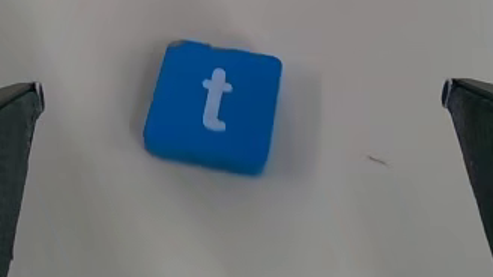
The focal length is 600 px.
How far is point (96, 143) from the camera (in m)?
0.16
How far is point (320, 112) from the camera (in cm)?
16.5
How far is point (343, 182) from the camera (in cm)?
15.4
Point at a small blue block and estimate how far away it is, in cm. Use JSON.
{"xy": [217, 94], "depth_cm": 15.8}
